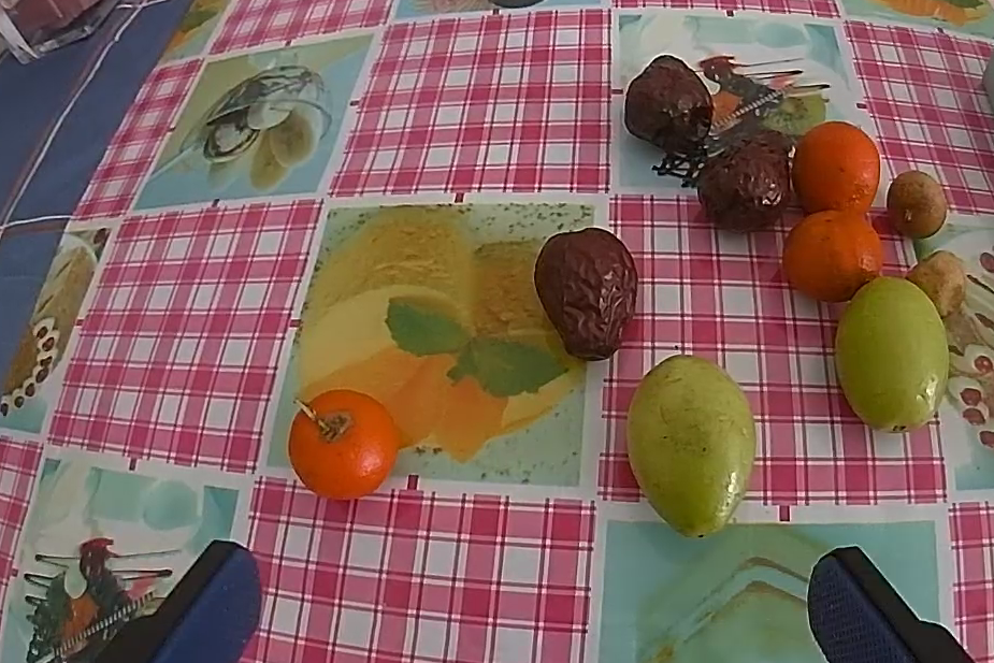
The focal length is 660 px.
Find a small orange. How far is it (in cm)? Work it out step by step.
Pixel: (342, 448)
Endpoints: (343, 389), (343, 499)
Span in pixels = 499 − 389 = 110 px
True span ≈ 3.4 cm
Distance from the camera = focal length × true span ÷ span in pixels = 660 × 3.4 ÷ 110 = 20.4 cm
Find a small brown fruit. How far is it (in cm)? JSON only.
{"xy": [915, 196], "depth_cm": 21.5}
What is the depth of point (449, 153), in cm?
27.6
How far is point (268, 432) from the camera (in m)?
0.227
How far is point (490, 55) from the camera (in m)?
0.302
